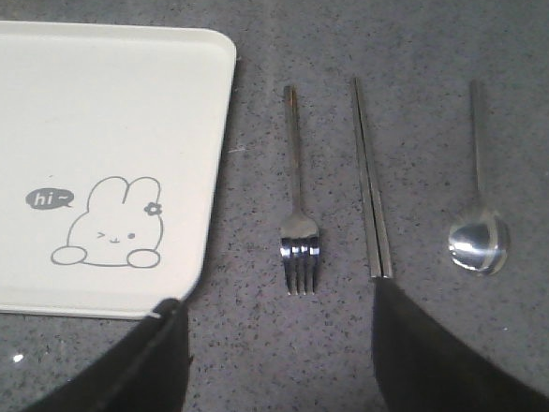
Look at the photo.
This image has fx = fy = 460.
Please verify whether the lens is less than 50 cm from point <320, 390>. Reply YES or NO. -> YES
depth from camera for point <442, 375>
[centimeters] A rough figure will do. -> 8 cm
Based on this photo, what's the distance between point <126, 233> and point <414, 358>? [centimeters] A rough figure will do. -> 24 cm
